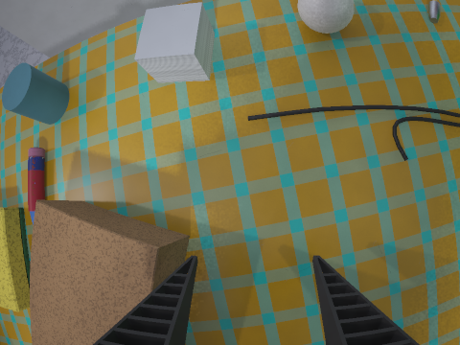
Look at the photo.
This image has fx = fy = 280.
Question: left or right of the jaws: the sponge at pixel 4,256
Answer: Left.

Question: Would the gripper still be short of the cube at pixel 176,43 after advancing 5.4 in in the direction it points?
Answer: No.

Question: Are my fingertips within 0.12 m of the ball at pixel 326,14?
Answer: No.

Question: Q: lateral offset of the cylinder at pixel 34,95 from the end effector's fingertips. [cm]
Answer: Left by 17.7 cm.

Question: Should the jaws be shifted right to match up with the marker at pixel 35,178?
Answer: No.

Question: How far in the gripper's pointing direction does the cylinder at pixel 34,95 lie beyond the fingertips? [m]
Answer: 0.071 m.

